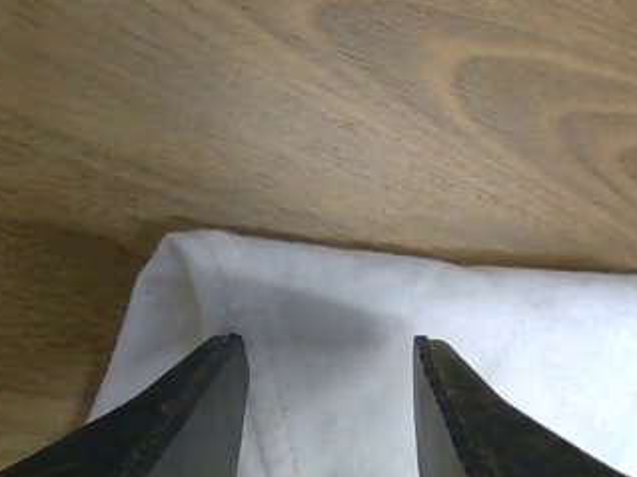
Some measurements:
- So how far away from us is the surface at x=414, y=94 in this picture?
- Approximately 170 mm.
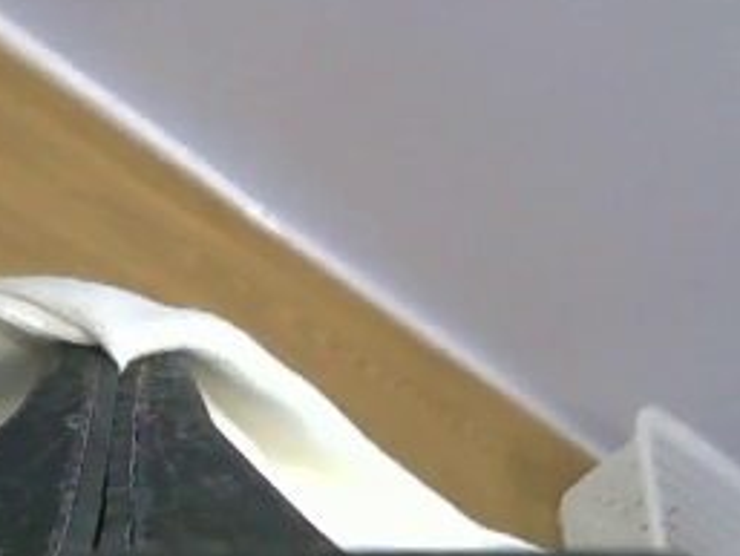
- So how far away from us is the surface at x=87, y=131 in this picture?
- Approximately 721 mm.
